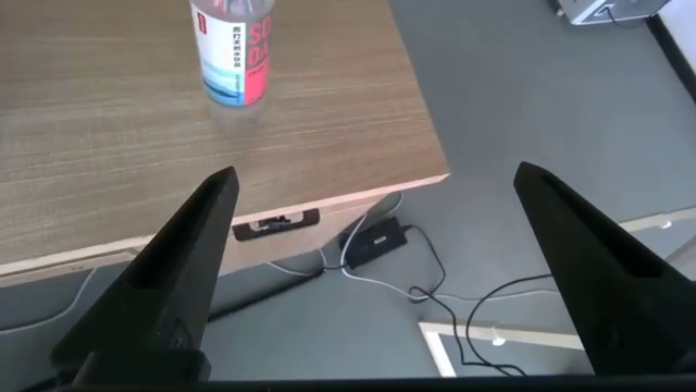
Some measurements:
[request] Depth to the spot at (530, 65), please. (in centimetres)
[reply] 165.7 centimetres
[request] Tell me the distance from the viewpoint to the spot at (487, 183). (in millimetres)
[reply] 1381 millimetres
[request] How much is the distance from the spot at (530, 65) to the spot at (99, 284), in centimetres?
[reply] 188.3 centimetres
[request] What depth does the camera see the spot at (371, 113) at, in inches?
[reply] 16.0 inches
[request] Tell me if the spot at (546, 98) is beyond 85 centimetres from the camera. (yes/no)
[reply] yes
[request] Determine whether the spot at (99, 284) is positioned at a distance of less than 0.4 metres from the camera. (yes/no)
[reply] no
